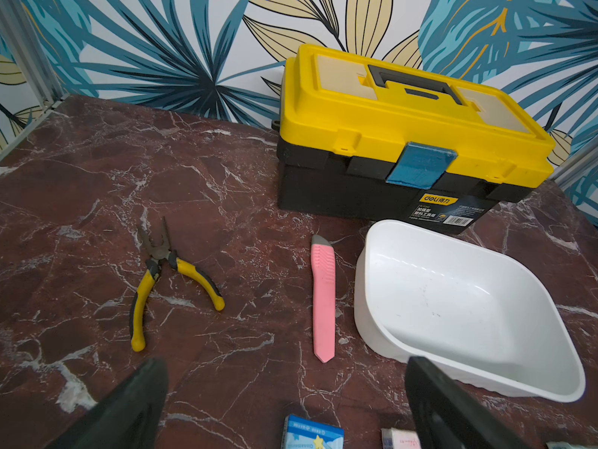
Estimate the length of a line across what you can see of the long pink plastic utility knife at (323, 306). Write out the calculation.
True size: about 15.3 cm
Edges: (322, 237), (324, 362)
Size in the image = sqrt((324 - 322)^2 + (362 - 237)^2) = 125 px
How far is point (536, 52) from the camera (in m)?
0.47
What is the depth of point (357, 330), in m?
0.32
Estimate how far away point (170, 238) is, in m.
0.34
